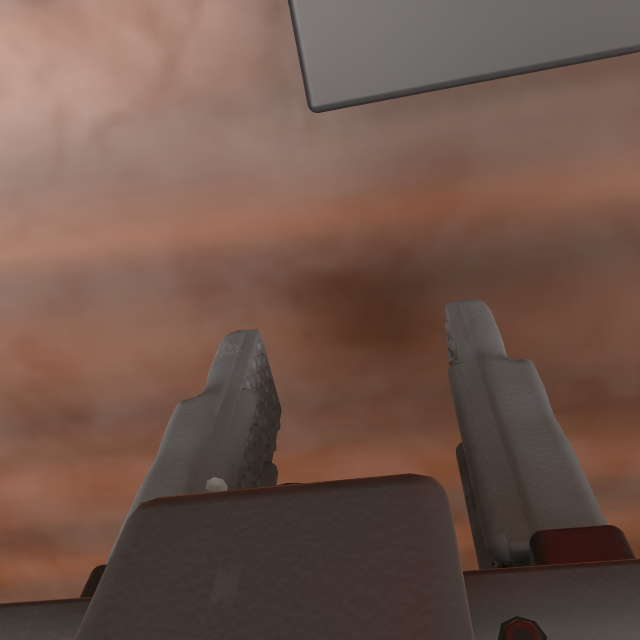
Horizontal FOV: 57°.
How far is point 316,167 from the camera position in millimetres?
170

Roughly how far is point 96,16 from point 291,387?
128 millimetres

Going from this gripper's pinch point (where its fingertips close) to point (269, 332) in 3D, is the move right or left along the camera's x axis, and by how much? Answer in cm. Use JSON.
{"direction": "left", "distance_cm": 2.7}

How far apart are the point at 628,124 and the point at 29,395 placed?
217mm

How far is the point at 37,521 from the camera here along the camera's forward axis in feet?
0.83

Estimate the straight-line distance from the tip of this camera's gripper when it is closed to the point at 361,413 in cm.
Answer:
6.1

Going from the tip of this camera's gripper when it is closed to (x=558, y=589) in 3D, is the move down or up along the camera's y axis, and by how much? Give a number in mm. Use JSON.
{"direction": "down", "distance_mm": 19}

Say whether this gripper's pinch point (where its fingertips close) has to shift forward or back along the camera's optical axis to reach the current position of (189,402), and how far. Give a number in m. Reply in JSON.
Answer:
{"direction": "back", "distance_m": 0.029}

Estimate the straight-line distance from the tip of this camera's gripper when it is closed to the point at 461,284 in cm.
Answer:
5.0

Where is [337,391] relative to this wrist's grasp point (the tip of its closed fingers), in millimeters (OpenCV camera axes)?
(-4, 15, 52)

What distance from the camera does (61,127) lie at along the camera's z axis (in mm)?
169

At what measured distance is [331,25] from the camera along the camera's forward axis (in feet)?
0.39

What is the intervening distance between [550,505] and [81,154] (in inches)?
6.10

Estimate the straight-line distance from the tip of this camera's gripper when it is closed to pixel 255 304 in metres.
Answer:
0.05

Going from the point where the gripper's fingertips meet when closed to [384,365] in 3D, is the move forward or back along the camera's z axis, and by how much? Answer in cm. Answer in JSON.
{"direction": "forward", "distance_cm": 4.5}

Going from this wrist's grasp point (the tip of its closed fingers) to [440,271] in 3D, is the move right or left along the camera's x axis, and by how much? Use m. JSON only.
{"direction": "right", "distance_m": 0.028}

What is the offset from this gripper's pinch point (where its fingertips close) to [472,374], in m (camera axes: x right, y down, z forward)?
(0.021, 0.000, -0.039)

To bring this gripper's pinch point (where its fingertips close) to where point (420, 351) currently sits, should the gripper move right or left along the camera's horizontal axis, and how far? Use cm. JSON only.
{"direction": "right", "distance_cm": 2.4}

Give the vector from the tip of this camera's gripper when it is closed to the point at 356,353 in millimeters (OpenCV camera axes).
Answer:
(2, 1, 43)

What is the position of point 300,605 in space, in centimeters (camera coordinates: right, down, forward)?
(-0.1, 2.2, 4.4)
